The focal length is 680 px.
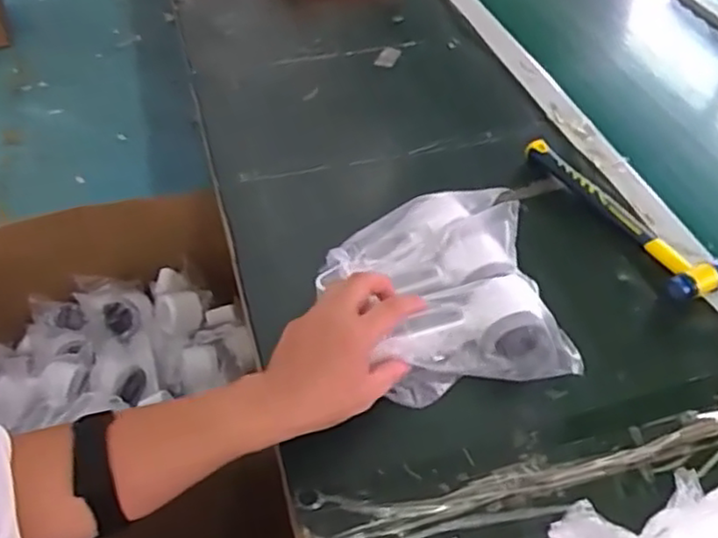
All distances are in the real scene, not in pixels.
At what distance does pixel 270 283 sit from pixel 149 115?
1.265 metres

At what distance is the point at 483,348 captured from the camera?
1.807ft

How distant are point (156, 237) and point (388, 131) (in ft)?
1.222

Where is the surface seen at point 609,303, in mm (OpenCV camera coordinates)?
(230, 32, 627)

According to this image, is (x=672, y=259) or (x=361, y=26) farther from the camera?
(x=361, y=26)

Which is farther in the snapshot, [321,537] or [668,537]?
[321,537]

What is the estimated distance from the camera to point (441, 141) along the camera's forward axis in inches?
31.24

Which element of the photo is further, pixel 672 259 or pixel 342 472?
pixel 672 259

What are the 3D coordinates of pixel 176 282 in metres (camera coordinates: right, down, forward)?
(-0.266, 0.020, 0.987)

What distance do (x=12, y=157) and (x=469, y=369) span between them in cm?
184.9

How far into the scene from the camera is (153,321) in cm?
93.8

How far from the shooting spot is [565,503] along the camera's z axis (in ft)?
1.589

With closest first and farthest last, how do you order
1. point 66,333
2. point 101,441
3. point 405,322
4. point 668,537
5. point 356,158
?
point 668,537
point 101,441
point 405,322
point 356,158
point 66,333

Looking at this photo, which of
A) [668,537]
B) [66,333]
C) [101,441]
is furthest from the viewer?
[66,333]

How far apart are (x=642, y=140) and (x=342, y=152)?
98.2 centimetres

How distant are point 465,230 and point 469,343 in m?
0.097

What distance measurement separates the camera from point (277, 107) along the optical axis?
84.6 centimetres

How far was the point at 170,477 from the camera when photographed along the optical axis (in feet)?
1.534

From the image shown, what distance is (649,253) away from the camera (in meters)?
0.652

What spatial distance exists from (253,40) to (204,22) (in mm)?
115

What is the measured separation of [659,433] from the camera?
529 millimetres

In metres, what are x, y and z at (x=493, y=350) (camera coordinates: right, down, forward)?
(0.108, 0.065, 0.549)

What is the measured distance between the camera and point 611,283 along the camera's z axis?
0.639m
